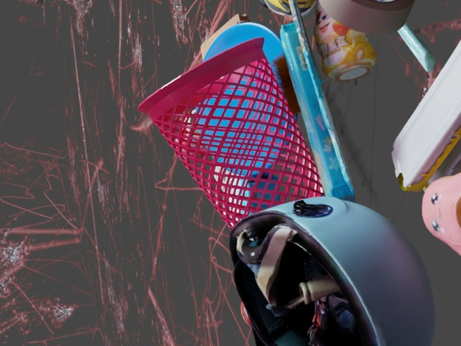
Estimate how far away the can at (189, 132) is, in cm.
131.5
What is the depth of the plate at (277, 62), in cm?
106.8
